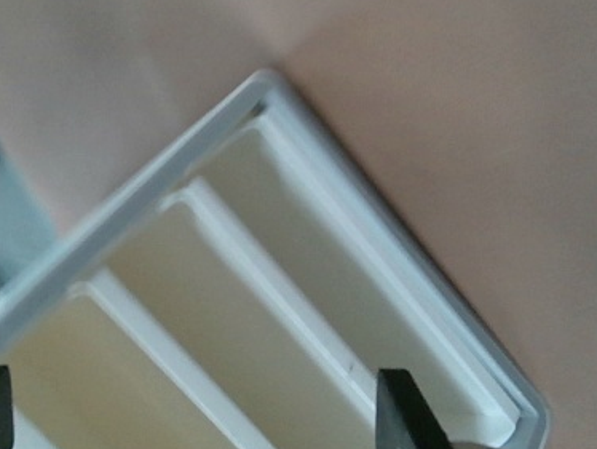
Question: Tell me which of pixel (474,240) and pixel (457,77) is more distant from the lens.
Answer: pixel (474,240)

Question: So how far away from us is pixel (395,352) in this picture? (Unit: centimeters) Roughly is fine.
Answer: 42

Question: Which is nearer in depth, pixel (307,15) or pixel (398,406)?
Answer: pixel (398,406)

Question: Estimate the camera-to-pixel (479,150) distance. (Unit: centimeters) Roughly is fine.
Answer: 32

